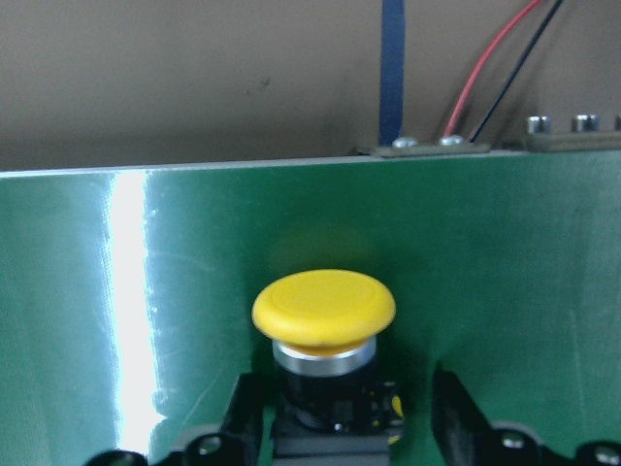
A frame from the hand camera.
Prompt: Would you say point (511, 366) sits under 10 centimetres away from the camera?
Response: no

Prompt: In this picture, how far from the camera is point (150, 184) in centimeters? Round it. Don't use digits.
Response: fourteen centimetres

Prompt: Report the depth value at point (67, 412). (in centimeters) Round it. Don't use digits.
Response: sixteen centimetres

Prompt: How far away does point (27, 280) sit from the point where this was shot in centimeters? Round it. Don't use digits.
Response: fifteen centimetres

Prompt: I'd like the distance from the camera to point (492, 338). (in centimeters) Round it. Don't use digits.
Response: fifteen centimetres

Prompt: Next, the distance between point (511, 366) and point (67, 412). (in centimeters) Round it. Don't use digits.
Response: sixteen centimetres

